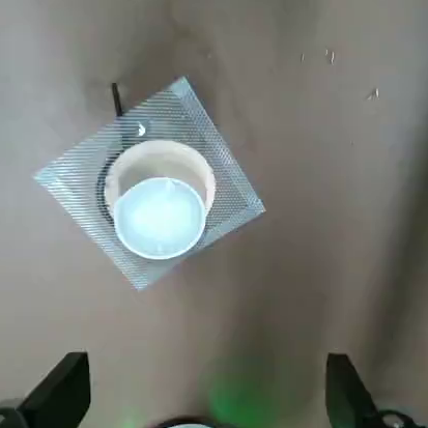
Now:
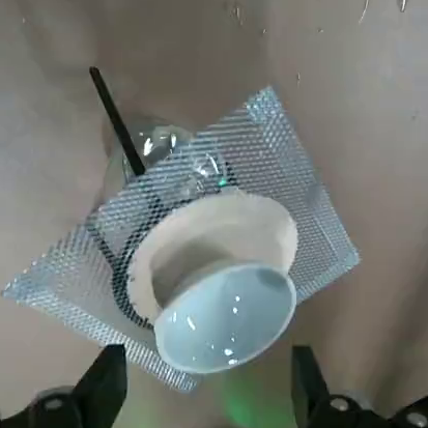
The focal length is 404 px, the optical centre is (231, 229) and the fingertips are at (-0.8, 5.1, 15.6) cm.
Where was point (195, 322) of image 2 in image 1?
[138, 214]
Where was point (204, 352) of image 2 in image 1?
[144, 241]
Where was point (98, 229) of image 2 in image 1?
[91, 149]
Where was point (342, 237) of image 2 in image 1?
[248, 187]
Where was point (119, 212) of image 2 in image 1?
[103, 140]
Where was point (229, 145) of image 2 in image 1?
[165, 110]
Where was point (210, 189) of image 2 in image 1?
[156, 135]
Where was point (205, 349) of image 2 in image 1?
[145, 239]
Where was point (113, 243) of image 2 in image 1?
[99, 160]
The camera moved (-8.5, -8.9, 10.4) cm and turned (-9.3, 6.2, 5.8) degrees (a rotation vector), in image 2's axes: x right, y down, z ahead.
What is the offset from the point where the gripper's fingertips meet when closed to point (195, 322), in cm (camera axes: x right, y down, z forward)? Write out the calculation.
Match in image 1: (138, 214)
Lens distortion: small
Corrected for the turn = (138, 214) rotated by (9.3, -6.2, -5.8) degrees = (84, 158)
Parallax in y = 158 - 322 = -164 px
Pixels from centre = 158 - 229 = -71 px
Depth = (focal length * move down - pixels from centre * move ahead) / parallax = (404 * (-8.9) - (-71) * 10.4) / (-164) = (-3595.6 - (-738.4)) / (-164) = -2857.2 / (-164) = 17.4 cm
Right of the camera = (x - centre x) * depth / focal length = (195 - 231) * 17.4 / 404 = -1.6 cm
Down from the camera = (y - centre y) * depth / focal length = (322 - 229) * 17.4 / 404 = 4.0 cm
From the fingertips = (right, down, depth) - fingertips = (-1.6, 4.0, 17.4) - (-0.8, 5.1, 15.6) = (-0.8, -1.1, 1.8) cm
Is that point where the fingertips would close? no
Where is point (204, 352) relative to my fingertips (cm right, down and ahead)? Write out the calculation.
Match in image 1: (144, 241)
Lens distortion: small
Corrected for the turn = (144, 241) rotated by (9.3, -6.2, -5.8) degrees = (95, 186)
Parallax in y = 186 - 352 = -166 px
Pixels from centre = 186 - 229 = -43 px
Depth = (focal length * move down - pixels from centre * move ahead) / parallax = (404 * (-8.9) - (-43) * 10.4) / (-166) = (-3595.6 - (-447.2)) / (-166) = -3148.4 / (-166) = 19.0 cm
Right of the camera = (x - centre x) * depth / focal length = (204 - 231) * 19.0 / 404 = -1.3 cm
Down from the camera = (y - centre y) * depth / focal length = (352 - 229) * 19.0 / 404 = 5.8 cm
From the fingertips = (right, down, depth) - fingertips = (-1.3, 5.8, 19.0) - (-0.8, 5.1, 15.6) = (-0.5, 0.7, 3.4) cm
Is that point where the fingertips would close? no
